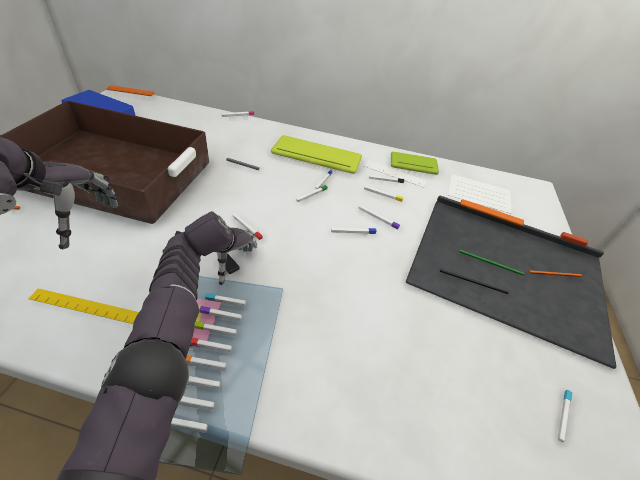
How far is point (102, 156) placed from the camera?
1.304 m

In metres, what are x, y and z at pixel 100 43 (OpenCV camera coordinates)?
(-1.335, -1.195, 2.155)

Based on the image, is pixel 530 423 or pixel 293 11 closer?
pixel 530 423

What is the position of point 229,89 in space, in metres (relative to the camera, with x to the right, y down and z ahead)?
(-0.549, -0.913, 2.149)

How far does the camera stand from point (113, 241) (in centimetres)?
103.5

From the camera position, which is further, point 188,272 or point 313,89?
point 313,89

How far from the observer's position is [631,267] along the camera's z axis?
1.965 m

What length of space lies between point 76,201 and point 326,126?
4.706 feet

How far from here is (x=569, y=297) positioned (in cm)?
104.6

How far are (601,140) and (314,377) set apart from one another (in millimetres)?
1969

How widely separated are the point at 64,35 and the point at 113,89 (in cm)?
93.4

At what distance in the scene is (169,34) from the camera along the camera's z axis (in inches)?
79.26

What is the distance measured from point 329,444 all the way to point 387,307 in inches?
14.91

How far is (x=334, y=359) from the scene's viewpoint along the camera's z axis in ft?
2.776

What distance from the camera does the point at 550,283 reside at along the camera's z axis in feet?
3.537

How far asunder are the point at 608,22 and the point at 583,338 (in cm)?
142.1

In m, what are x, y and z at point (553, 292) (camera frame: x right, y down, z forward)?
(0.694, 0.156, 1.053)

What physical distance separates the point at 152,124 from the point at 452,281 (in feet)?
3.843

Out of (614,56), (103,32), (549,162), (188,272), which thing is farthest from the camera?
(103,32)

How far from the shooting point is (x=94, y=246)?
101.4 centimetres

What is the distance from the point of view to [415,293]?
1.013m

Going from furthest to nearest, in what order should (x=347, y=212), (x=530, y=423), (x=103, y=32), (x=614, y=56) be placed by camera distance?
(x=103, y=32) → (x=614, y=56) → (x=347, y=212) → (x=530, y=423)

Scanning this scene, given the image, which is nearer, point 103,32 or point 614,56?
point 614,56
